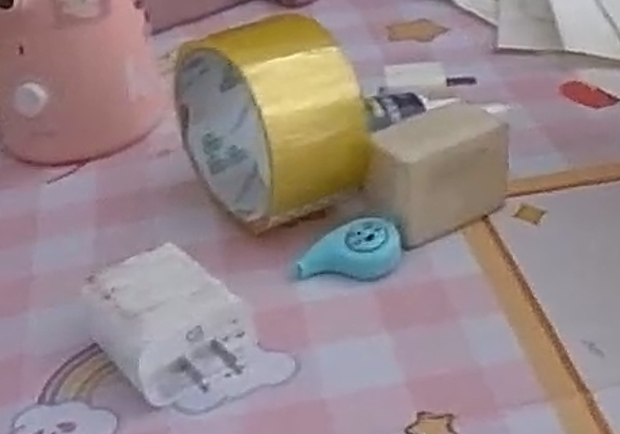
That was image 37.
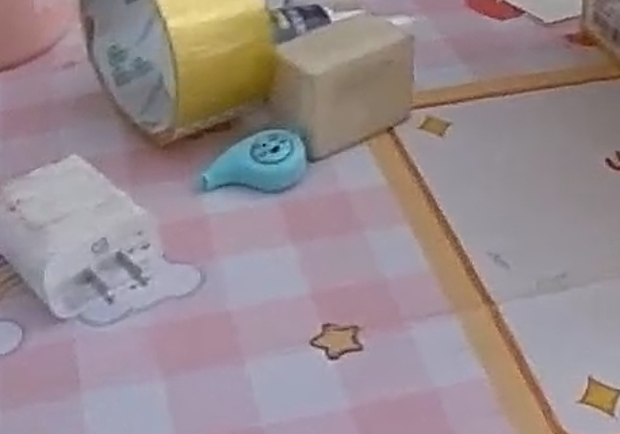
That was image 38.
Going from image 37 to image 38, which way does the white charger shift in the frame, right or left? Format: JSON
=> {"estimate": "left"}
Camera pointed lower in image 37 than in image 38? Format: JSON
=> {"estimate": "no"}
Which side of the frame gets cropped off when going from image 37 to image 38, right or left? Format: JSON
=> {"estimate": "left"}
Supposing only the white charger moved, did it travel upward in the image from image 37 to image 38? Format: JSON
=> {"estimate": "yes"}
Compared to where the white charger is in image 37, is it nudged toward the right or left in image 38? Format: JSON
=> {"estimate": "left"}
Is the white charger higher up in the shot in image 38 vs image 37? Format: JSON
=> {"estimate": "yes"}
